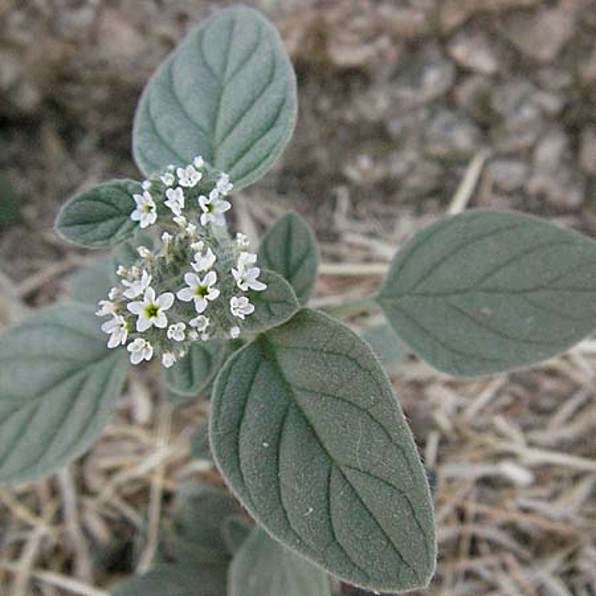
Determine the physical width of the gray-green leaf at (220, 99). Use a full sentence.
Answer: The width across the gray-green leaf at (220, 99) works out to 2.1 centimetres.
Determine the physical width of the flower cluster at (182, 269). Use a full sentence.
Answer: The width across the flower cluster at (182, 269) works out to 1.8 centimetres.
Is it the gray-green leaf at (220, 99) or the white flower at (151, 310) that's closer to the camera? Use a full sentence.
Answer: The gray-green leaf at (220, 99) and the white flower at (151, 310) differ in depth, and the closer of them is the white flower.
